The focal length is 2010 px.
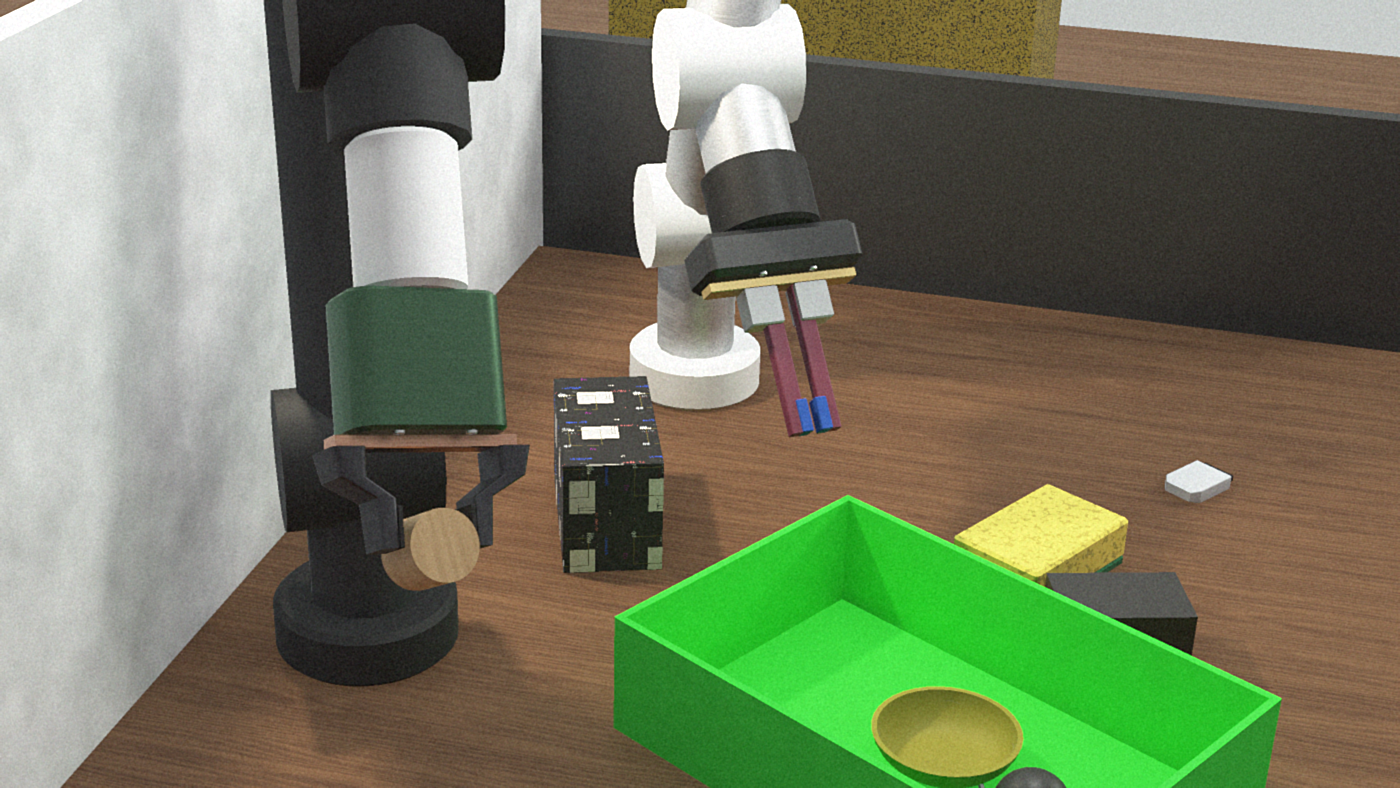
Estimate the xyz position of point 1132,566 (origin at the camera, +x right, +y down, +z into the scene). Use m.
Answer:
(0.284, 0.113, 1.322)

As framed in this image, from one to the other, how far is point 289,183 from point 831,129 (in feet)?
2.304

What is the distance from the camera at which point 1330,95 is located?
201.65 inches

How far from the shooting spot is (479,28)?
0.888 metres

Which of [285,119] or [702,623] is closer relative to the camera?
[285,119]

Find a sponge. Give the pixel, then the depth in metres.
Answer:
(1049, 536), 1.287 metres

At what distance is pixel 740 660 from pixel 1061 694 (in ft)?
0.625

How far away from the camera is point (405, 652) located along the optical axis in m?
1.173

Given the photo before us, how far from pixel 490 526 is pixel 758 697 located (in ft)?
0.772

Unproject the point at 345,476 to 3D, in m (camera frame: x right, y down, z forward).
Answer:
(-0.149, 0.035, 0.843)

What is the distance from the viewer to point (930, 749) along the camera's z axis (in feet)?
3.679

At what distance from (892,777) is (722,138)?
443 mm

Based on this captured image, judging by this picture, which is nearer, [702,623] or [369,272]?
[369,272]

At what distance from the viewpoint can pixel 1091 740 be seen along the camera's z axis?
114.4cm

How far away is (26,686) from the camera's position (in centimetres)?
103.9

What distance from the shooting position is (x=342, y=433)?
0.861 meters

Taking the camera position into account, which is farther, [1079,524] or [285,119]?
[1079,524]

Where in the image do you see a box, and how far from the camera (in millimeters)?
(607, 474), 1267 millimeters

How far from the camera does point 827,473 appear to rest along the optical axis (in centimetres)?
142.5
